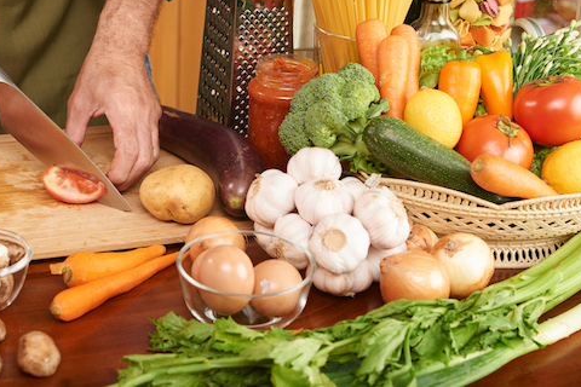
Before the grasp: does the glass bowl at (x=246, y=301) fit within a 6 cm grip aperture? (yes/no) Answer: No.
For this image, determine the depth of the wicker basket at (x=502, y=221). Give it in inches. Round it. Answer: Maybe 51 in.
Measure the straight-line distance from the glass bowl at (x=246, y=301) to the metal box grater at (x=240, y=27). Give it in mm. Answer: roughly 425 mm
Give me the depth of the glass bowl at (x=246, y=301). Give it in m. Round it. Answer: The depth is 1.19 m.
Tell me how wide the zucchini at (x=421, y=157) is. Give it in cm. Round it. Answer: About 5 cm across.
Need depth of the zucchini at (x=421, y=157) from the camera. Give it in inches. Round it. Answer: Roughly 51 in from the viewpoint.
